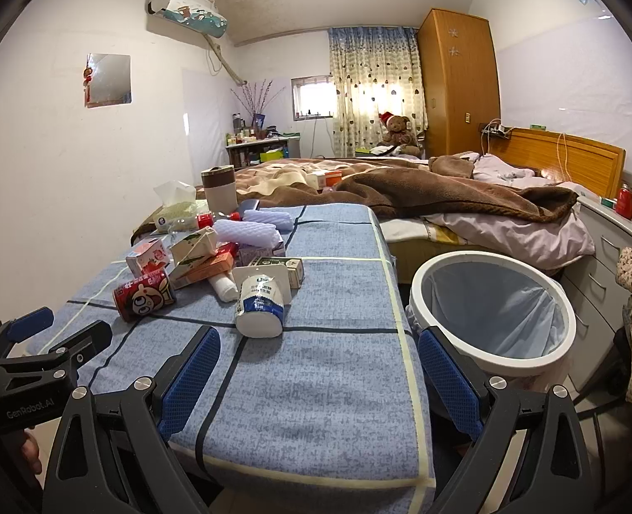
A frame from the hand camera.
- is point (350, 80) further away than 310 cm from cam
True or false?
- false
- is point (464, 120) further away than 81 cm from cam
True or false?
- true
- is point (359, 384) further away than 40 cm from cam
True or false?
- false
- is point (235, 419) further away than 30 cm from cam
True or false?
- false
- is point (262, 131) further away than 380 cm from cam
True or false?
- false
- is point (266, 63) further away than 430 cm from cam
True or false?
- false
